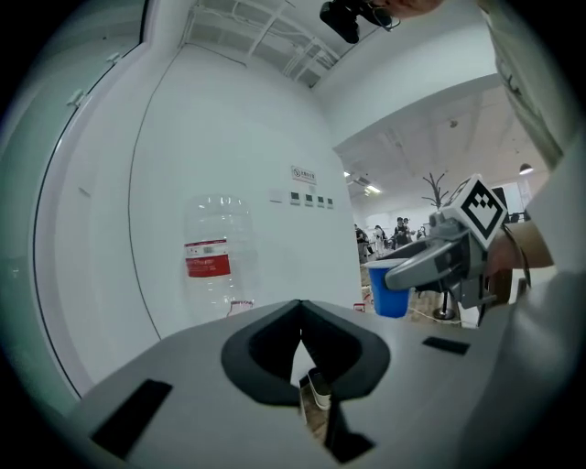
Which is farther from the spot the photo was taken from, the surface at column 341, row 214 or the surface at column 397, row 201? Use a full sentence.

Between the surface at column 397, row 201 and the surface at column 341, row 214, the one that lies farther from the camera is the surface at column 397, row 201.

What's the range from the camera to the surface at column 405, row 191? Use a full sentence.

Measured from the camera, the surface at column 405, row 191 is 4.85 meters away.

I'm trying to tell which is farther from the camera, the surface at column 322, row 256 or the surface at column 391, row 149. Use a full sentence.

Of the surface at column 322, row 256 and the surface at column 391, row 149, the one sitting further away is the surface at column 391, row 149.

What's the as-the-crow-flies distance from the surface at column 391, row 149 to the surface at column 397, row 201? Use a full sentence.

The distance separating the surface at column 391, row 149 and the surface at column 397, row 201 is roughly 2.78 meters.

How much deeper does the surface at column 178, row 247 sit in the image than the surface at column 200, row 204? Use a full sentence.

Taking the surface at column 200, row 204 as the reference, the surface at column 178, row 247 is farther away by 0.14 meters.

